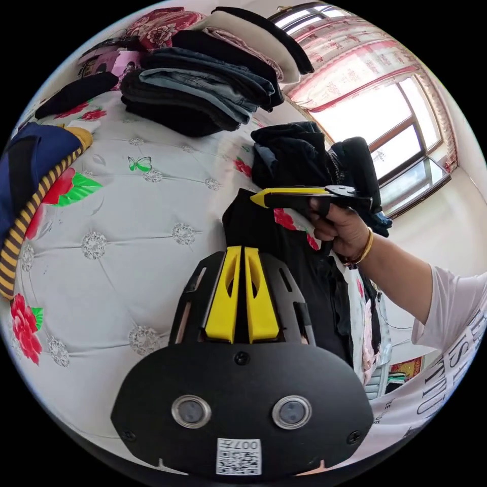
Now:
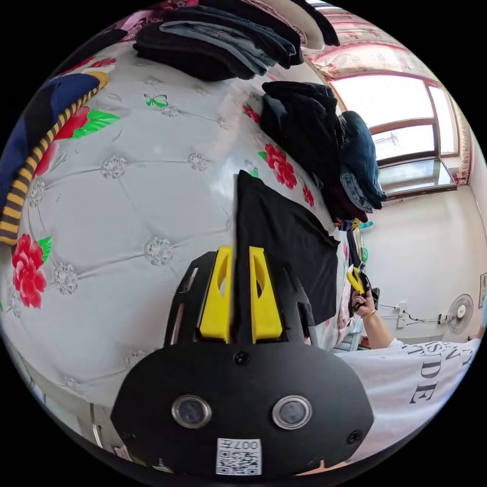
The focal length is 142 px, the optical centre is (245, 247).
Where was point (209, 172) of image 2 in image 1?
[197, 245]
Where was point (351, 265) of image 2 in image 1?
[368, 300]
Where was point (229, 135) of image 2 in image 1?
[218, 196]
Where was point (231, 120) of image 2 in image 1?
[221, 179]
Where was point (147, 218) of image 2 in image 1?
[130, 306]
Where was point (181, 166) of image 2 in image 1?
[165, 241]
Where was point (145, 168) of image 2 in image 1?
[126, 247]
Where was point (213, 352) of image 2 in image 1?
on the gripper
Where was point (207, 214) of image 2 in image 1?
hidden
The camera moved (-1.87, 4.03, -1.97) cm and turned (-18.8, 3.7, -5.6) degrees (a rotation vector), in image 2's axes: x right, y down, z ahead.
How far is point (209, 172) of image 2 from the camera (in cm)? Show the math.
In image 1: (197, 245)
Lens distortion: too large to triangulate
Depth ≈ 18.3 cm
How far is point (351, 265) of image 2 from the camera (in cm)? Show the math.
In image 1: (368, 300)
Lens distortion: too large to triangulate
Depth ≈ 79.4 cm
